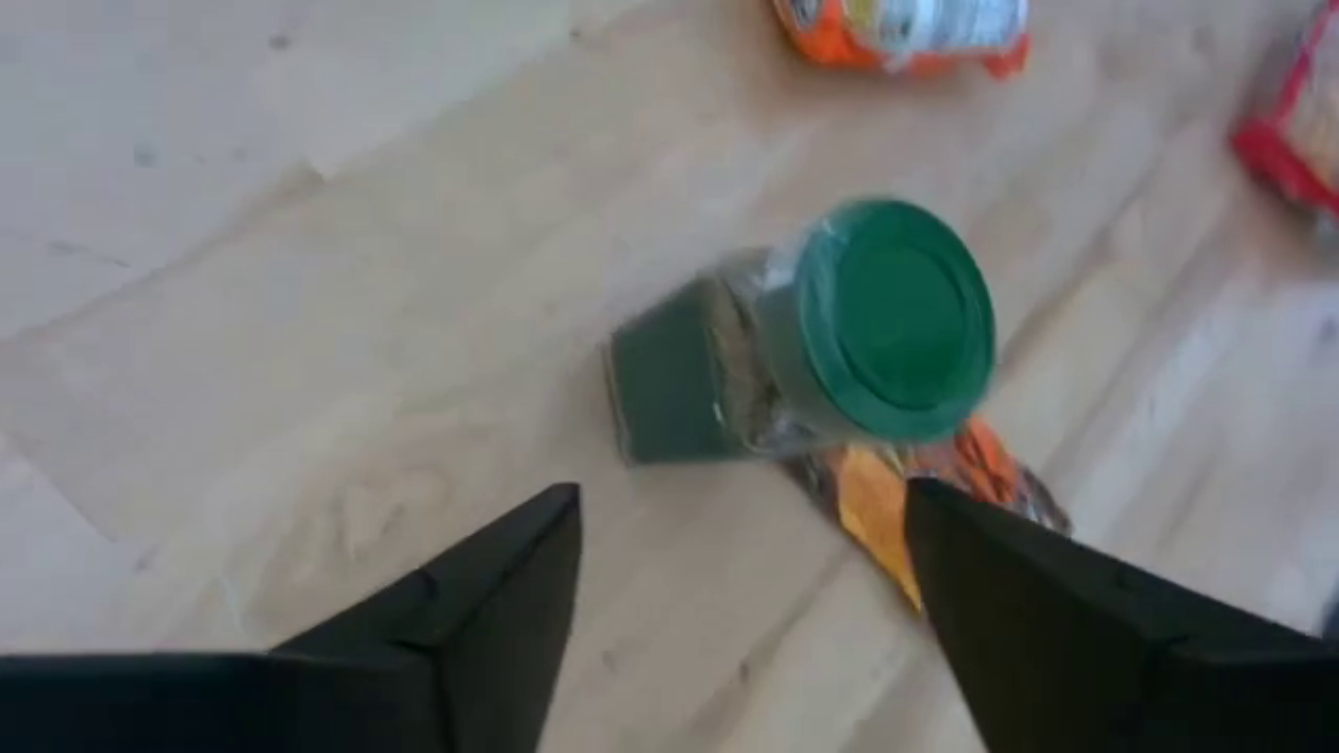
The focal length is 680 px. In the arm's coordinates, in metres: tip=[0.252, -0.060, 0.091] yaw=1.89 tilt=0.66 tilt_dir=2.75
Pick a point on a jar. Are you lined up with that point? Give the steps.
Jar: pixel (816, 348)
Going straight down, the gripper lands at: (558, 489)
Offset right in the image ≈ 0.011 m
Offset up in the image ≈ 0.024 m
Image right, in the arm's axes = (cos(yaw), sin(yaw)) = (cos(1.89), sin(1.89)) = (-0.314, 0.949)
Image up, in the arm's axes = (-sin(yaw), cos(yaw)) = (-0.949, -0.314)
Move = offset right × image right + offset up × image up = 0.011 × (-0.314, 0.949) + 0.024 × (-0.949, -0.314) = (-0.026, 0.003) m
New position = tip + move = (0.252, -0.060) + (-0.026, 0.003) = (0.226, -0.057) m
Distance to move = √((-0.026)² + 0.003²) = 0.026 m
Lined up (within 0.02 m)? 0.026 ≥ 0.02, so no
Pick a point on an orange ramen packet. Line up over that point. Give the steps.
Orange ramen packet: pixel (913, 38)
Going straight down, the gripper lands at: (558, 489)
Offset right in the image ≈ 0.118 m
Offset up in the image ≈ 0.159 m
Image right, in the arm's axes = (cos(yaw), sin(yaw)) = (cos(1.89), sin(1.89)) = (-0.314, 0.949)
Image up, in the arm's axes = (-sin(yaw), cos(yaw)) = (-0.949, -0.314)
Move = offset right × image right + offset up × image up = 0.118 × (-0.314, 0.949) + 0.159 × (-0.949, -0.314) = (-0.188, 0.062) m
New position = tip + move = (0.252, -0.060) + (-0.188, 0.062) = (0.064, 0.002) m
Distance to move = √((-0.188)² + 0.062²) = 0.198 m
Lined up already (within 0.02 m)? 0.198 ≥ 0.02, so no
